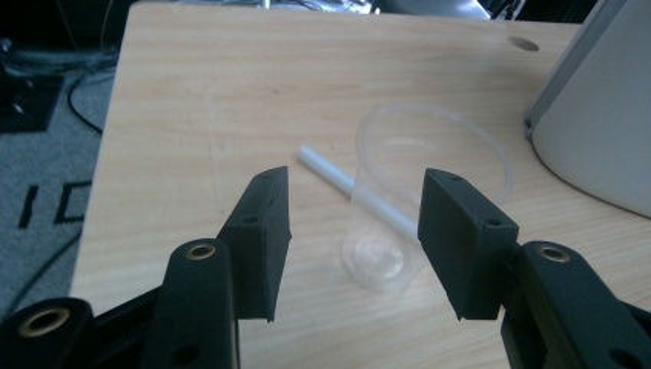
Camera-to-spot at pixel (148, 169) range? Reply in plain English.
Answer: 23.7 centimetres from the camera.
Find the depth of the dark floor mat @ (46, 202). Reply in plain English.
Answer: About 89.4 centimetres from the camera.
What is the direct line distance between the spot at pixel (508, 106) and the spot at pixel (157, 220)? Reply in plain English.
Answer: Around 37.2 centimetres.
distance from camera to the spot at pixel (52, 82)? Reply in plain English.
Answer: About 120.8 centimetres from the camera.
